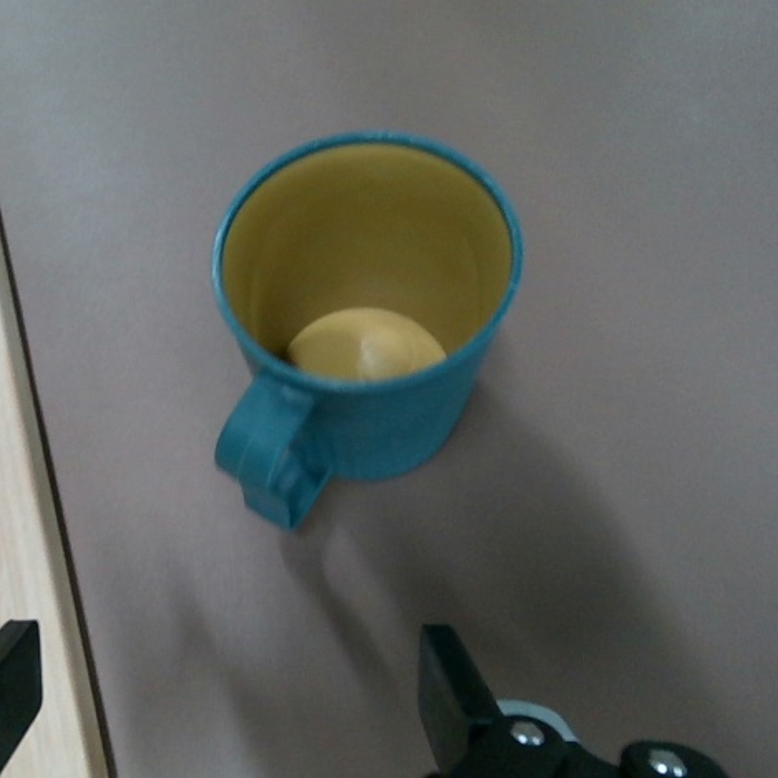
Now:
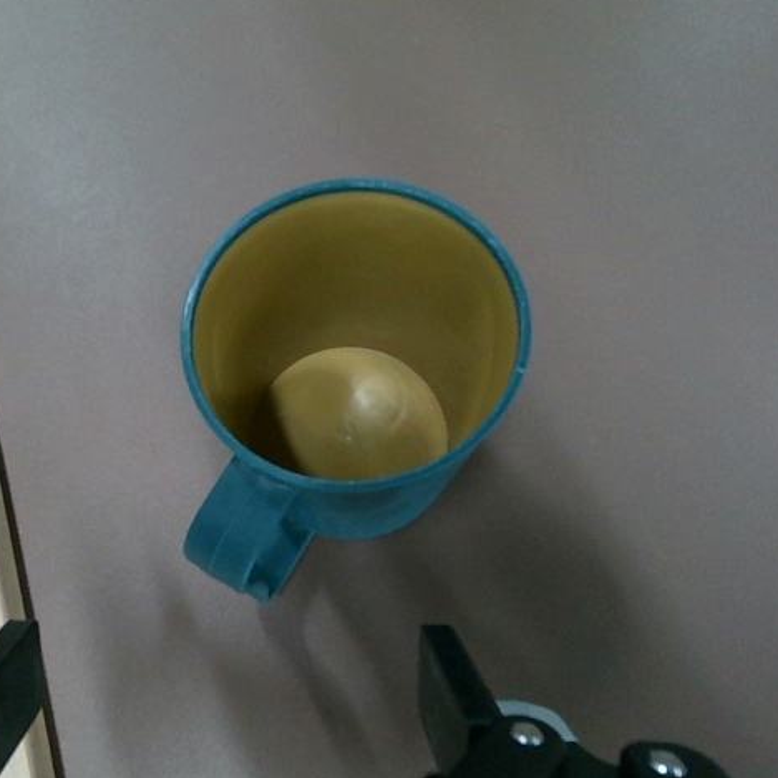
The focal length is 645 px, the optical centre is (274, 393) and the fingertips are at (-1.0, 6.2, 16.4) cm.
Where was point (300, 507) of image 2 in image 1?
[318, 431]
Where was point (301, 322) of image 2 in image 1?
[316, 281]
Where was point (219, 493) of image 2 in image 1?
[246, 402]
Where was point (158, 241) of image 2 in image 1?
[183, 219]
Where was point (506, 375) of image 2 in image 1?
[501, 290]
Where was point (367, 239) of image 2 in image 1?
[375, 191]
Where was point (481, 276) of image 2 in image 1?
[478, 214]
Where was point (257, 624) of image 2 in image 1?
[278, 560]
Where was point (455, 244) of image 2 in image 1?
[453, 187]
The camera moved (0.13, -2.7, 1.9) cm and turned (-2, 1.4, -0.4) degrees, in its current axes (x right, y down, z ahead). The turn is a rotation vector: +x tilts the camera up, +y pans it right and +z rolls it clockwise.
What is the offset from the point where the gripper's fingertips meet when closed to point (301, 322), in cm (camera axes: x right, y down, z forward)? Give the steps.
In image 1: (316, 281)
Lens distortion: small
Without the rotation = (316, 281) rotated by (2, -1.4, 0.4) degrees = (301, 258)
Disparity in y = 258 − 322 = -64 px
Pixels from centre = 258 − 393 = -135 px
Depth = (focal length × move down − pixels from centre × move ahead) / disparity = (645 × (-2.7) − (-135) × 1.9) / (-64) = (-1741.5 − (-256.5)) / (-64) = -1485 / (-64) = 23.2 cm
Right of the camera = (x − centre x) × depth / focal length = (301 − 274) × 23.2 / 645 = 1.0 cm
Down from the camera = (y − centre y) × depth / focal length = (322 − 393) × 23.2 / 645 = -2.6 cm
Offset = (right, down, depth) − fingertips = (1.0, -2.6, 23.2) − (-1.0, 6.2, 16.4) = (2.0, -8.8, 6.8) cm
Would the fingertips close on that exact spot? no
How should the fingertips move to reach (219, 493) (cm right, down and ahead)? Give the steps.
In image 1: (246, 402)
Lens distortion: small
Without the rotation = (246, 402) rotated by (2, -1.4, 0.4) degrees = (230, 379)
Disparity in y = 379 − 493 = -114 px
Pixels from centre = 379 − 393 = -14 px
Depth = (focal length × move down − pixels from centre × move ahead) / disparity = (645 × (-2.7) − (-14) × 1.9) / (-114) = (-1741.5 − (-26.6)) / (-114) = -1714.9 / (-114) = 15.0 cm
Right of the camera = (x − centre x) × depth / focal length = (219 − 274) × 15.0 / 645 = -1.3 cm
Down from the camera = (y − centre y) × depth / focal length = (493 − 393) × 15.0 / 645 = 2.3 cm
Offset = (right, down, depth) − fingertips = (-1.3, 2.3, 15.0) − (-1.0, 6.2, 16.4) = (-0.3, -3.9, -1.4) cm
Would the fingertips close on that exact spot? no
